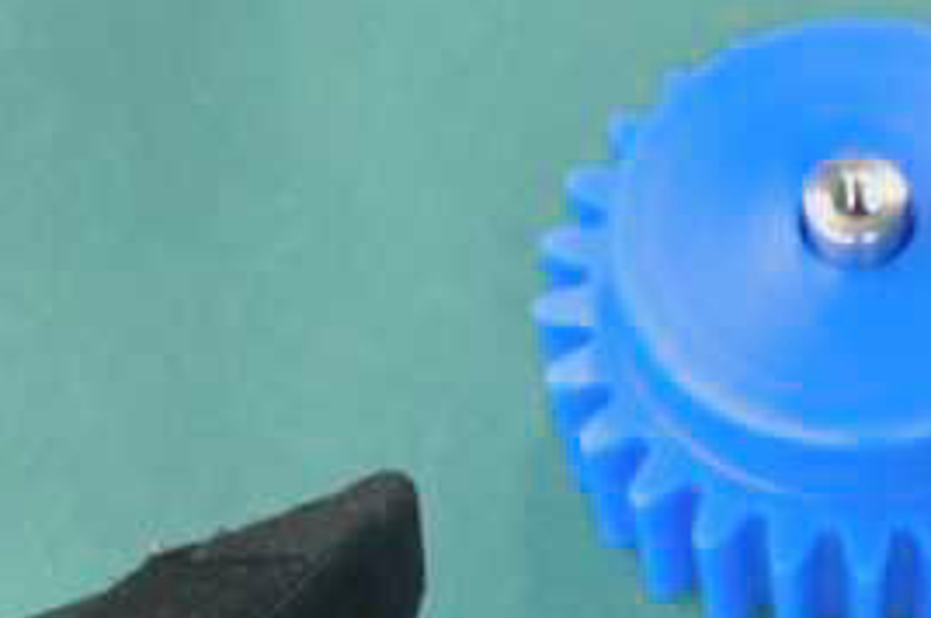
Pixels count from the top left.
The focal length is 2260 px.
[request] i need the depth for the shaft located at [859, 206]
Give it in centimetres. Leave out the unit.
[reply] 26.0
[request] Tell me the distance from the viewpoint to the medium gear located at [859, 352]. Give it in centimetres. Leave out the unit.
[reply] 25.7
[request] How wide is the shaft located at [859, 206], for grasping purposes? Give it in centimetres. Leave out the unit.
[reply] 1.3
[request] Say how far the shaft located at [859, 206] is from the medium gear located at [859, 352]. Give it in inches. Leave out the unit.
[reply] 0.7
